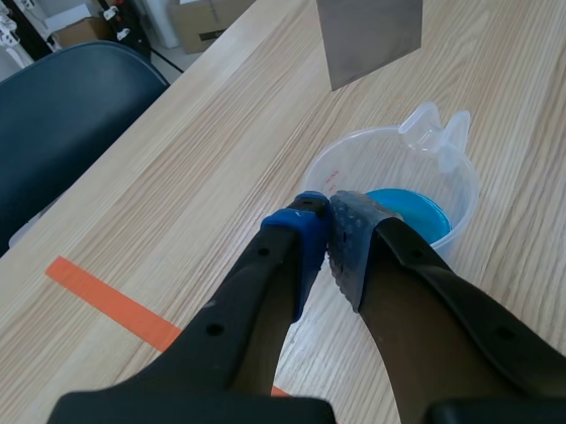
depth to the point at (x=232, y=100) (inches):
18
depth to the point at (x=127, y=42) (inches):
72
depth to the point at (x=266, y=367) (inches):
3
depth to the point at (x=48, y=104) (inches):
19
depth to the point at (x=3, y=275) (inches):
15
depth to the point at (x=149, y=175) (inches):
16
